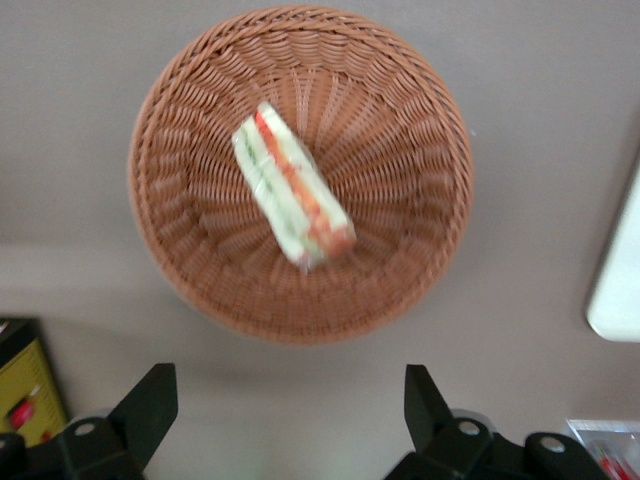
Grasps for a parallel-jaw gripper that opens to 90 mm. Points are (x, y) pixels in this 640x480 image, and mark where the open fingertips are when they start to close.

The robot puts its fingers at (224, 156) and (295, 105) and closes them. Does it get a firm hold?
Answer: No

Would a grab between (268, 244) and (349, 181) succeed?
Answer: Yes

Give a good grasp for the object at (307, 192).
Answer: [[266, 240], [344, 179]]

